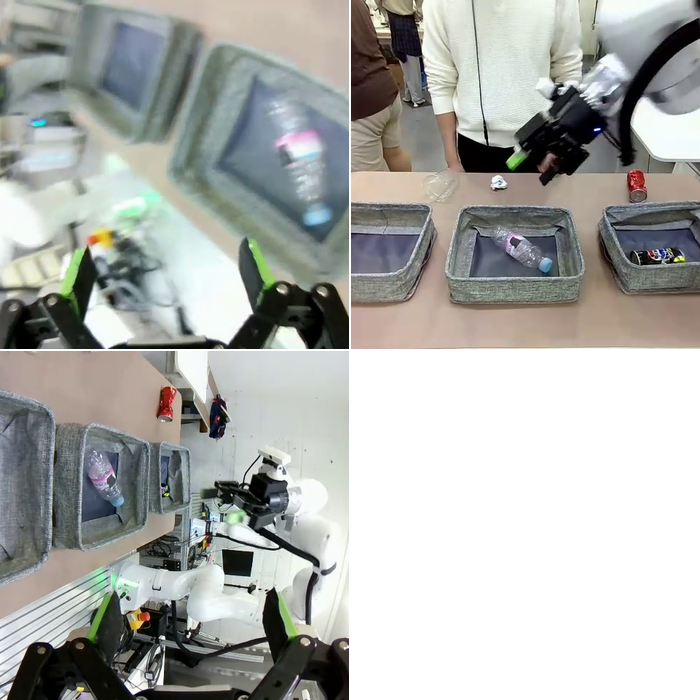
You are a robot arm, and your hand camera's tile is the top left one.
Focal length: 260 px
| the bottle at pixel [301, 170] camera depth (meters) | 0.297 |
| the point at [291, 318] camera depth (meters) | 0.088 |
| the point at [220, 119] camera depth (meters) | 0.400 |
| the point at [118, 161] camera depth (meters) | 0.801 |
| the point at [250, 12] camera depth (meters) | 0.345 |
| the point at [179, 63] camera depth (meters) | 0.394 |
